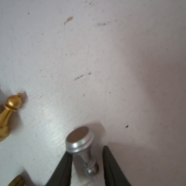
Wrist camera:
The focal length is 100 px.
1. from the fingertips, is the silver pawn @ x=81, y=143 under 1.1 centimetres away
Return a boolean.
False
